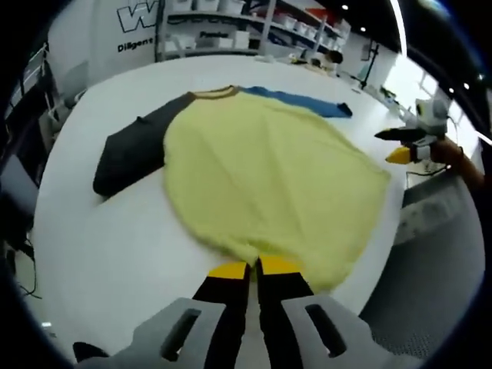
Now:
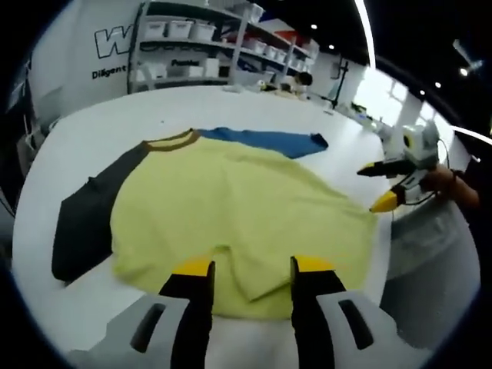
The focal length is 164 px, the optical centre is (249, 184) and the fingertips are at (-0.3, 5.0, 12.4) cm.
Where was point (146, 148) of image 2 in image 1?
[191, 97]
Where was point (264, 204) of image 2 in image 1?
[297, 142]
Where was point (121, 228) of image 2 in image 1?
[173, 149]
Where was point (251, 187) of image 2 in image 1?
[286, 129]
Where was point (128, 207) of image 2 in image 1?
[178, 136]
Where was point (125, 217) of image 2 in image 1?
[176, 142]
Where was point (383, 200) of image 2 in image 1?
[398, 152]
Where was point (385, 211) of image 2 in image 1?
[399, 162]
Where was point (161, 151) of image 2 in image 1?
[206, 99]
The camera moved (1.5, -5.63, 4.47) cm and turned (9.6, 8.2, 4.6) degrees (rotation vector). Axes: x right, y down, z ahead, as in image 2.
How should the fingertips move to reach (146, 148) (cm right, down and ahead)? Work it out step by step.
In image 1: (191, 97)
Lens distortion: too large to triangulate
Depth: about 26.5 cm
Right of the camera: about -19.8 cm
Down from the camera: about -6.8 cm
Offset = (right, down, depth) - fingertips = (-19.8, -6.8, 26.5) - (-0.3, 5.0, 12.4) = (-19.5, -11.8, 14.1) cm
Would the fingertips close on that exact spot? no
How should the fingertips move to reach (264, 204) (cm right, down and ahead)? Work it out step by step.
In image 1: (297, 142)
Lens distortion: too large to triangulate
Depth: about 23.1 cm
Right of the camera = (x - centre x) * depth / focal length = (264 - 249) * 23.1 / 164 = 2.1 cm
Down from the camera = (y - centre y) * depth / focal length = (204 - 184) * 23.1 / 164 = 2.8 cm
Offset = (right, down, depth) - fingertips = (2.1, 2.8, 23.1) - (-0.3, 5.0, 12.4) = (2.4, -2.2, 10.7) cm
Would the fingertips close on that exact spot? no
